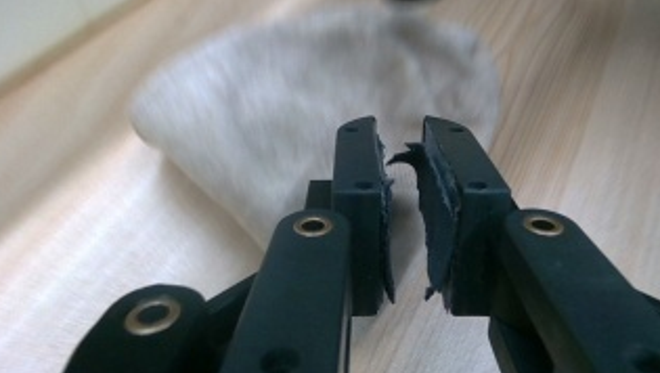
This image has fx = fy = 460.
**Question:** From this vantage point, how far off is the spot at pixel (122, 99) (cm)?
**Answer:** Approximately 15.6cm

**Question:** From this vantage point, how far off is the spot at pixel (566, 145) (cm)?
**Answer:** Approximately 15.8cm

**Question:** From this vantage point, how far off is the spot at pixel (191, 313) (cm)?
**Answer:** Approximately 5.8cm

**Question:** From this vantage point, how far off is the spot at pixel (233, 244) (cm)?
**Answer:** Approximately 13.3cm

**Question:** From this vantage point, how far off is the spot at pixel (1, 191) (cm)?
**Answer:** Approximately 13.8cm

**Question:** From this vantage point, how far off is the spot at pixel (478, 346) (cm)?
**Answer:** Approximately 12.2cm

